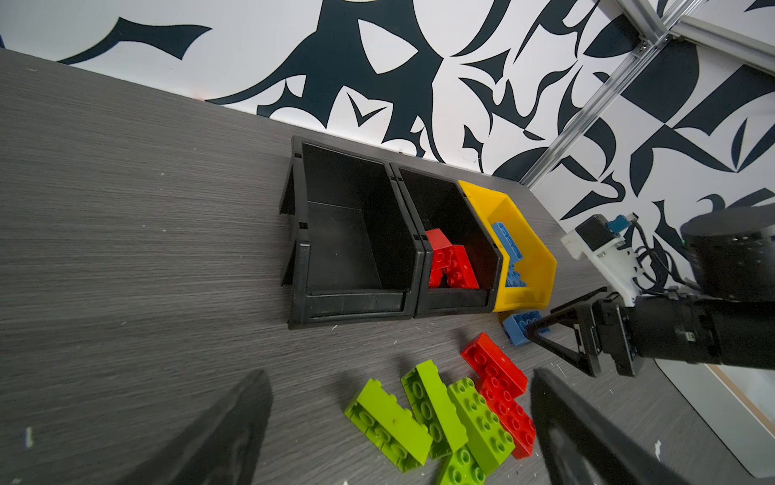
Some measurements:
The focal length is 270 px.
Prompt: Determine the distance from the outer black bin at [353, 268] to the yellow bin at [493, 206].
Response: Around 28.8 cm, point to point.

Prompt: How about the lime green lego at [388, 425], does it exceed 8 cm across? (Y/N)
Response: N.

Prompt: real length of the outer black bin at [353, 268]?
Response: Around 18.2 cm long.

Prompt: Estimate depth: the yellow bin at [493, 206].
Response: Looks like 48.1 cm.

